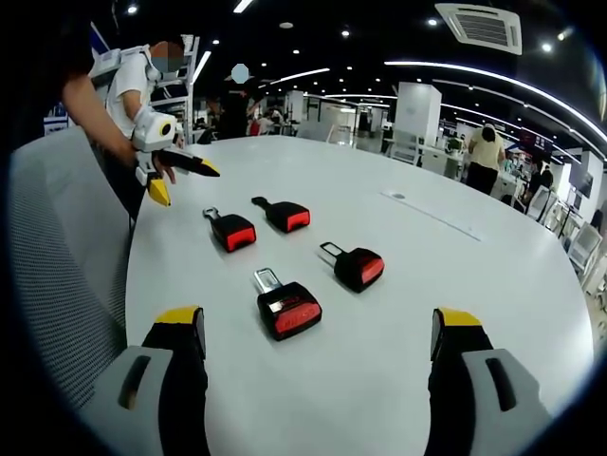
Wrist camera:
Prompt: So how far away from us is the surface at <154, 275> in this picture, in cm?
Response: 20.7 cm

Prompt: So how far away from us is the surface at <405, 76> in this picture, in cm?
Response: 396.7 cm

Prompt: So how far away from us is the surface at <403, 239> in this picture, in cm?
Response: 34.0 cm

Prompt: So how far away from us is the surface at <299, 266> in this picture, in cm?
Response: 26.3 cm

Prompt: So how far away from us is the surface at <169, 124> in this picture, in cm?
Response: 26.2 cm

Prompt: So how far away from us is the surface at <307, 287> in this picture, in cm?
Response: 23.1 cm

